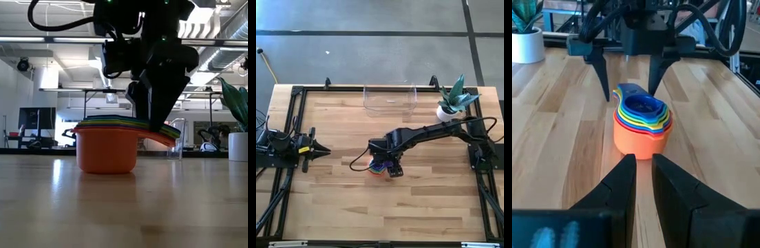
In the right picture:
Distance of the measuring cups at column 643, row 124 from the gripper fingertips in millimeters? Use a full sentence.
The distance separating the measuring cups at column 643, row 124 from the fingertips is 177 mm.
